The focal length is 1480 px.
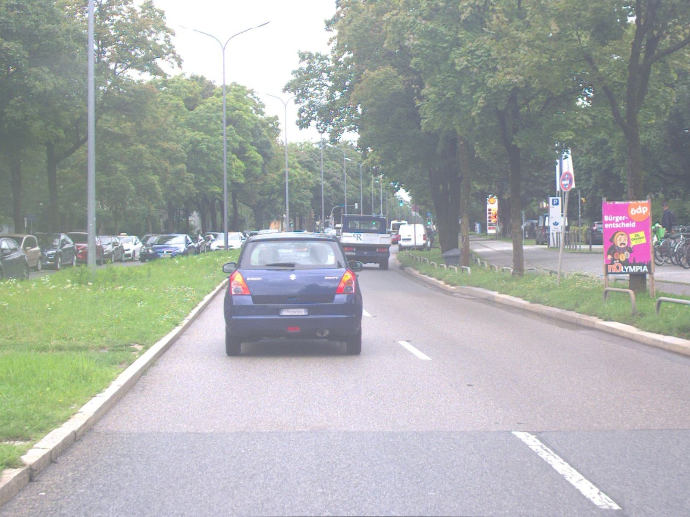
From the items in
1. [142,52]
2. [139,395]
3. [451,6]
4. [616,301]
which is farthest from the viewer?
[142,52]

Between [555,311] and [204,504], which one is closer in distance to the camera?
[204,504]

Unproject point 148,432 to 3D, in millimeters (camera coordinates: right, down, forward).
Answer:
(-1490, 1315, 11261)

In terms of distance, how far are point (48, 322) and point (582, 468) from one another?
42.9ft

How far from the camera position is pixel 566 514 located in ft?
26.3

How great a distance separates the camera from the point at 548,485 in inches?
357

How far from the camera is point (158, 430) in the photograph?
11.3m

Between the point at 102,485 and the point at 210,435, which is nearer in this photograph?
the point at 102,485

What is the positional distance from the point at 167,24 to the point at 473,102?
1777 inches

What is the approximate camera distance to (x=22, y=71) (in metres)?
63.3

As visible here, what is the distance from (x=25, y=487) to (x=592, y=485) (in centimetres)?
335

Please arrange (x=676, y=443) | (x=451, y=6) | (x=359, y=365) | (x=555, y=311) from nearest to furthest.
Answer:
1. (x=676, y=443)
2. (x=359, y=365)
3. (x=555, y=311)
4. (x=451, y=6)

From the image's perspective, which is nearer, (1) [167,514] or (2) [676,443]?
(1) [167,514]

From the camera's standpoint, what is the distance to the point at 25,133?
209ft

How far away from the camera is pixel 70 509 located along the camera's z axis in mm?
8141

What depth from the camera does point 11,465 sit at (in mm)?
8625

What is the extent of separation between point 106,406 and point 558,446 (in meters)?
3.75

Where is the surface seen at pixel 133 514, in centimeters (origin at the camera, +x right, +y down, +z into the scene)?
(-113, 136, 791)

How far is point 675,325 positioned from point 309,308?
5645mm

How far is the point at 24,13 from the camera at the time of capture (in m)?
60.0

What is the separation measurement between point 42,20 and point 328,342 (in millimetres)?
46533

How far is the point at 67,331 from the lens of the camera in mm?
20440

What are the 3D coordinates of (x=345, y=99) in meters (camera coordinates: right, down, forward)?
(0.01, -6.56, 61.21)
